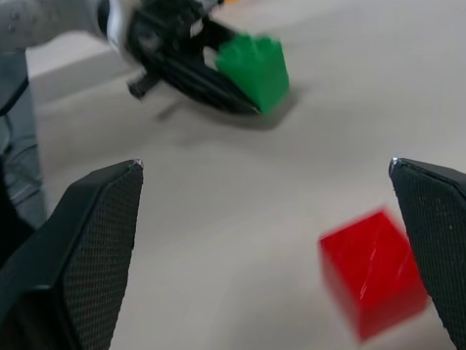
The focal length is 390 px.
Query: If the gripper ignored the item closer to the image's bottom edge, which of the red cube at pixel (370, 273) or the green cube at pixel (251, 61) would it pick?
[A] the green cube [B] the red cube
Result: [A] the green cube
Query: If the image were displayed upside down on a monitor, which of the green cube at pixel (251, 61) or the red cube at pixel (370, 273) would a viewer see further down the screen?
[A] the green cube [B] the red cube
Result: [A] the green cube
Query: Suppose you list the objects from nearest to farthest relative to the camera. Is the green cube at pixel (251, 61) listed earlier than the red cube at pixel (370, 273)?
[A] no [B] yes
Result: [A] no
Query: From the viewpoint of someone standing in front of the camera but facing away from the lens, on which side, left or right, does the red cube at pixel (370, 273) sit relative to the green cube at pixel (251, 61)?
[A] left [B] right
Result: [B] right
Query: Along the camera's left-right direction, which way would the red cube at pixel (370, 273) have to move to get closer to the green cube at pixel (251, 61): left or right?
[A] left [B] right
Result: [A] left
